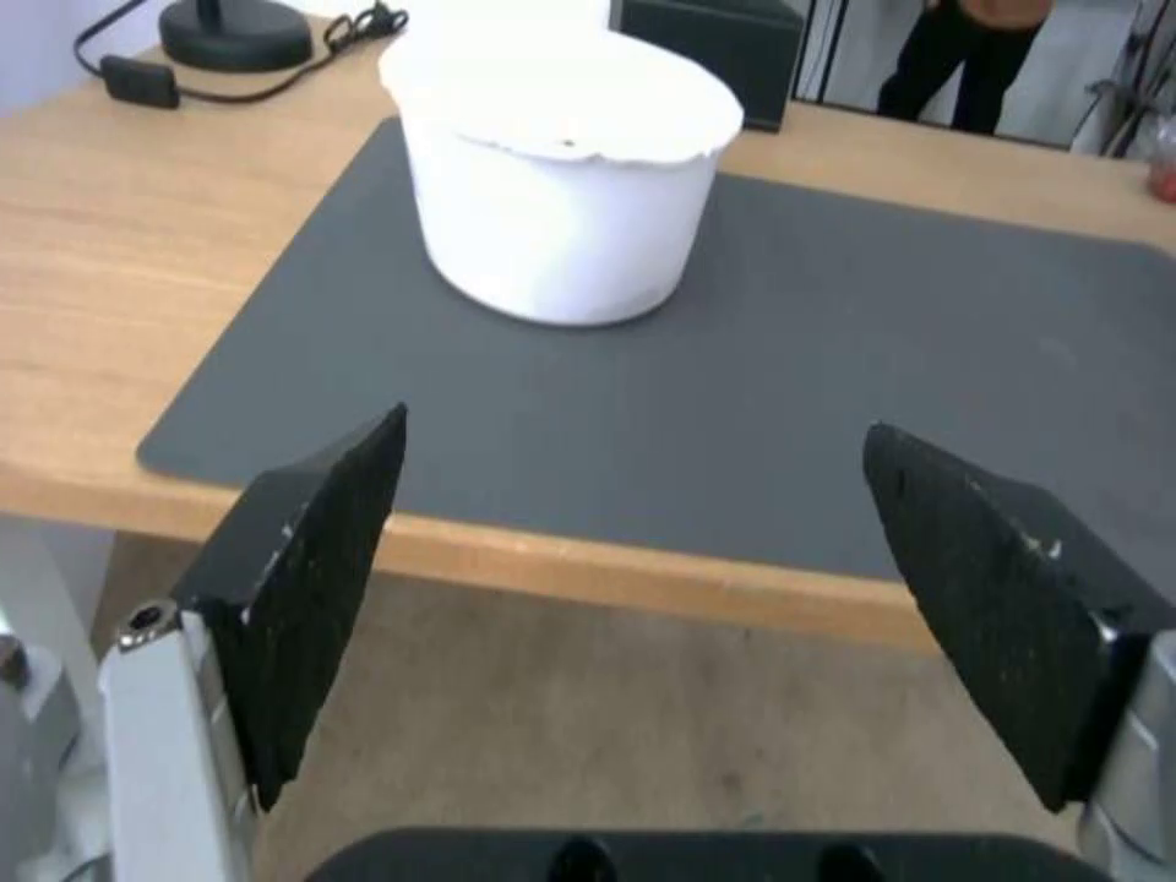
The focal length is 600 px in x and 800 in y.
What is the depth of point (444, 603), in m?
1.16
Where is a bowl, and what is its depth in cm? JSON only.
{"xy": [562, 185], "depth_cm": 31.1}
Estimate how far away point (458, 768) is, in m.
0.95
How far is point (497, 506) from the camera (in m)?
0.28
